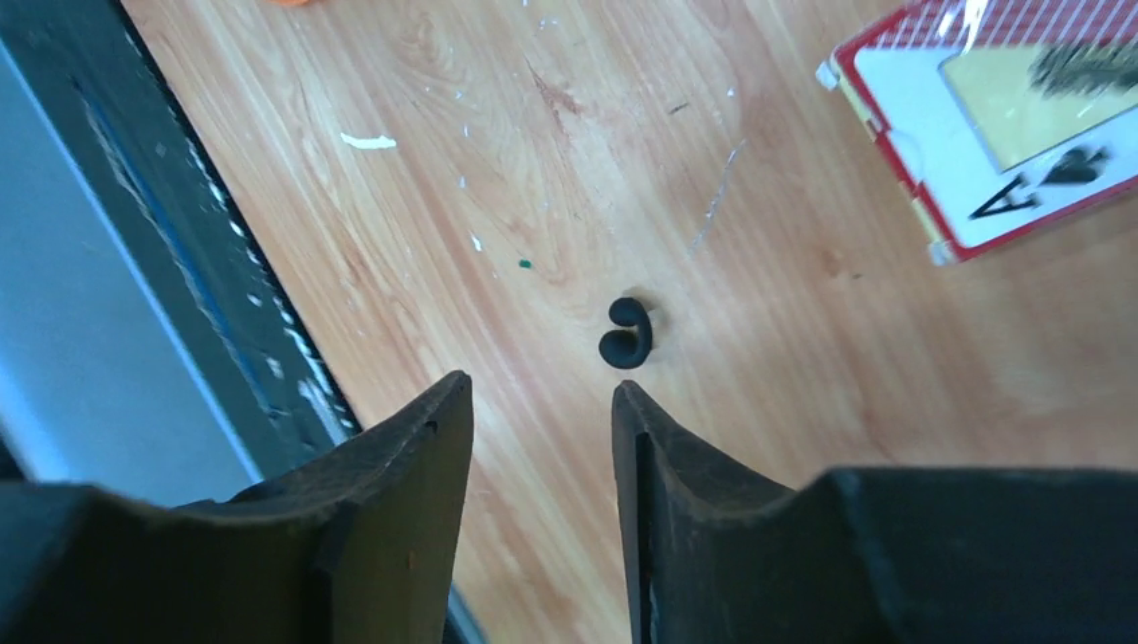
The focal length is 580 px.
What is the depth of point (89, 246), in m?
0.417
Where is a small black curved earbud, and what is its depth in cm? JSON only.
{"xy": [626, 345], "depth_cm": 22.0}
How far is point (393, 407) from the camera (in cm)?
31.2
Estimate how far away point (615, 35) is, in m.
0.195
